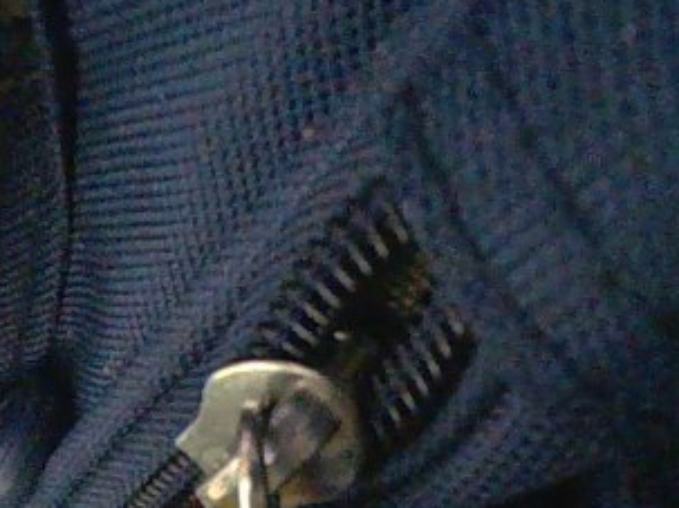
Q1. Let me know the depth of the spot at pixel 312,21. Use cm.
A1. That's 7.9 centimetres.

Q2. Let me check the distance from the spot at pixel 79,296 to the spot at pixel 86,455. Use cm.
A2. 2.1 centimetres or so.

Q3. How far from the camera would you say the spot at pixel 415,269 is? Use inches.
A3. 3.1 inches from the camera.

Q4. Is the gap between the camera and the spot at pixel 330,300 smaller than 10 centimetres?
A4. yes

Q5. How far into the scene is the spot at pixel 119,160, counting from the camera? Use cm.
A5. Approximately 10.1 centimetres.

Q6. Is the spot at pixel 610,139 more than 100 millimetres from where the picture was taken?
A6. no

